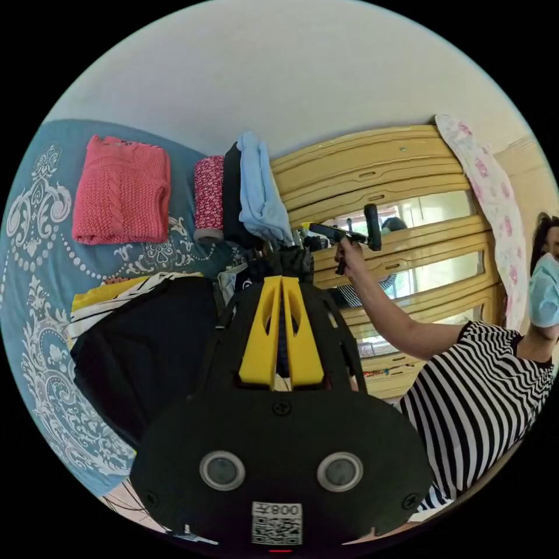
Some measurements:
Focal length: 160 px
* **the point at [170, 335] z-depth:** 235 mm
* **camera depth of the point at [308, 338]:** 78 mm
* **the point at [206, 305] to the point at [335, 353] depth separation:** 245 mm
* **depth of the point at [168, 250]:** 424 mm
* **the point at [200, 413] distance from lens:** 43 mm
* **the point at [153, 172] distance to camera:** 287 mm
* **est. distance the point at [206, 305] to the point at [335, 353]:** 304 mm
